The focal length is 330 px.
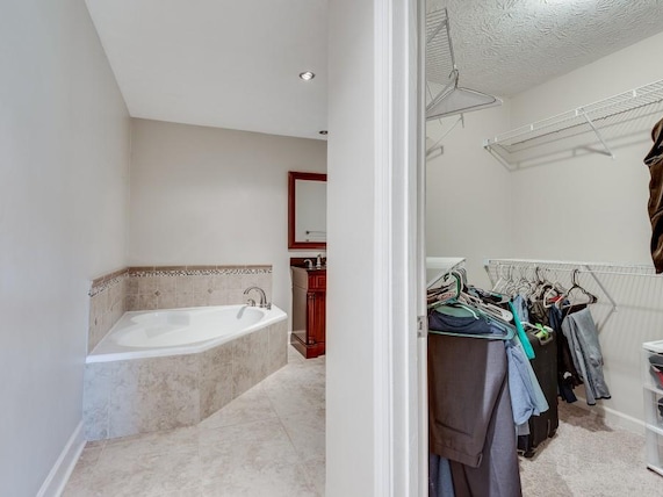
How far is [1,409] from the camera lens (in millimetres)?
1013

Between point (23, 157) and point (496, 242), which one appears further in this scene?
point (496, 242)

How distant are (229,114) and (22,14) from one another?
6.93 feet

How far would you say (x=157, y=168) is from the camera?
3.31 meters

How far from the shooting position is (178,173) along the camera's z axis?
3.40 metres

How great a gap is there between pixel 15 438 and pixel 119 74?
2.45m

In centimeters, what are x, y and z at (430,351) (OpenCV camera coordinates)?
(35, 37, 119)

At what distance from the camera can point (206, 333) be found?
321 centimetres

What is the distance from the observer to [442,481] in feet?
3.98

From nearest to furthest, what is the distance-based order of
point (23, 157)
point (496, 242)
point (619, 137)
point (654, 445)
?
point (23, 157) → point (654, 445) → point (619, 137) → point (496, 242)

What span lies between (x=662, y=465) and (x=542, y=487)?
27.6 inches

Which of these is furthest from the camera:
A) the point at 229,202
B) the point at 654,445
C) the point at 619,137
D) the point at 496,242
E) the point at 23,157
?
the point at 229,202

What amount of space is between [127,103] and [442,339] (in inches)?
130

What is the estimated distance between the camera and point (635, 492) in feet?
5.30

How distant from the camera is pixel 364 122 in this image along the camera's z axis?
1.02 meters

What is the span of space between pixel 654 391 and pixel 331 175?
78.9 inches

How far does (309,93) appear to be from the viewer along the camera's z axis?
277cm

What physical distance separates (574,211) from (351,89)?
2160 millimetres

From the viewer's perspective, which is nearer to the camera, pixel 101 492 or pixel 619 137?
pixel 101 492

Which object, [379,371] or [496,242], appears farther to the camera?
[496,242]

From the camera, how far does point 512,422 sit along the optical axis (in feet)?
3.74

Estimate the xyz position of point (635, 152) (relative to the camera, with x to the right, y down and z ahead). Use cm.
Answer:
(190, -60, 214)

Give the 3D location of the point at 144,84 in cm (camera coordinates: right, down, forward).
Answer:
(-151, -132, 255)
